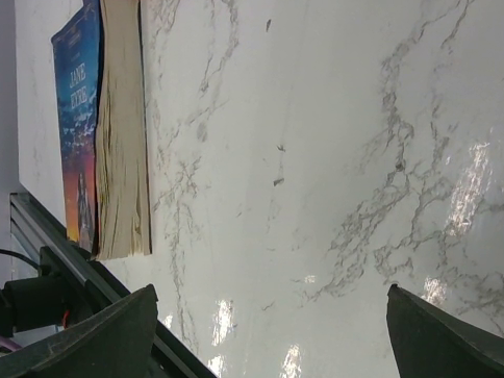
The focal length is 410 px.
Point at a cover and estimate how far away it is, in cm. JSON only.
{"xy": [75, 43], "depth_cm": 35.7}
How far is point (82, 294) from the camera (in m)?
0.467
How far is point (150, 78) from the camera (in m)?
0.326
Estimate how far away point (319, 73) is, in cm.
20.6
